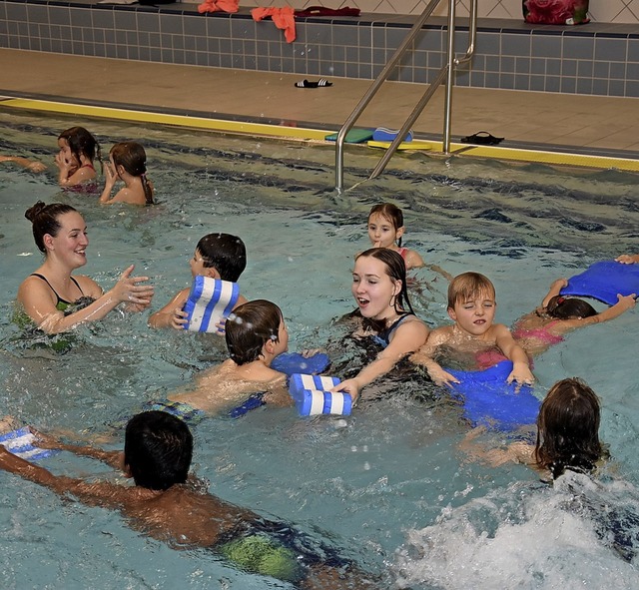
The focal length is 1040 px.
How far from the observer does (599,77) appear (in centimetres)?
982

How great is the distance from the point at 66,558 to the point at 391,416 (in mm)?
1431

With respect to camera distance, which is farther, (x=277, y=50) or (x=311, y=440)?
(x=277, y=50)

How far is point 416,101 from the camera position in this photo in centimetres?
988

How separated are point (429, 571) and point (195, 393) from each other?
4.65ft

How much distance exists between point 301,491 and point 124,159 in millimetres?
3677

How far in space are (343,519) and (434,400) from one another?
854 mm

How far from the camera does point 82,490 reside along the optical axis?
11.6ft

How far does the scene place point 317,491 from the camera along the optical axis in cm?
376

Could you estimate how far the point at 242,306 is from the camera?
4.21 metres

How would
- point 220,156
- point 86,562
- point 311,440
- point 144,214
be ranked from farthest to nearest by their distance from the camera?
1. point 220,156
2. point 144,214
3. point 311,440
4. point 86,562

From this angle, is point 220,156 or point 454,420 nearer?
point 454,420

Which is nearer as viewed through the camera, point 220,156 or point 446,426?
point 446,426

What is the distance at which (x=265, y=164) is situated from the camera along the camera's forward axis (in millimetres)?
8070

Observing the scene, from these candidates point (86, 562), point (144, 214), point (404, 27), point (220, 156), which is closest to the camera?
point (86, 562)

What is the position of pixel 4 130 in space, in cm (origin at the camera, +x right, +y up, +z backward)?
(-282, 148, -929)

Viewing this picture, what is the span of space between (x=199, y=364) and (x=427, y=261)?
1985 millimetres

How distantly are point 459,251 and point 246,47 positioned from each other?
625cm

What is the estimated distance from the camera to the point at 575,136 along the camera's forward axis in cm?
814

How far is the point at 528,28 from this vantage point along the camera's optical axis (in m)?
10.2

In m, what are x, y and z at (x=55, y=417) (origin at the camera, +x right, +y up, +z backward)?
(-1.08, -0.50, -4.25)

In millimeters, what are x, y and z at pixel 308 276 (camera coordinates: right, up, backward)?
(-67, 111, -6070)

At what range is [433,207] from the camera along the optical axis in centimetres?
706
